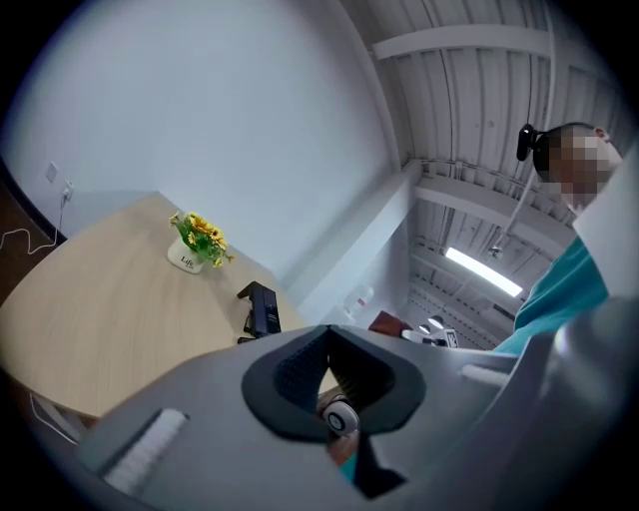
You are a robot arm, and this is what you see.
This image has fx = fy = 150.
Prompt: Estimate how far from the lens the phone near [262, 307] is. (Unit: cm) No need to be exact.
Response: 46 cm.

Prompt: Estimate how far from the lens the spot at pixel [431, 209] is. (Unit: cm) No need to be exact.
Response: 211 cm.

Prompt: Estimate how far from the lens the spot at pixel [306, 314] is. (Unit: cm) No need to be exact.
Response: 146 cm.

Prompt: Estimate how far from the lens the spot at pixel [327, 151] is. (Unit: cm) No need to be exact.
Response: 106 cm.

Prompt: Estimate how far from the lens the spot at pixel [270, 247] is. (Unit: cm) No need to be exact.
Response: 117 cm.

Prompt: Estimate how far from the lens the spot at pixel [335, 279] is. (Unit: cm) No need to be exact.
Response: 149 cm.

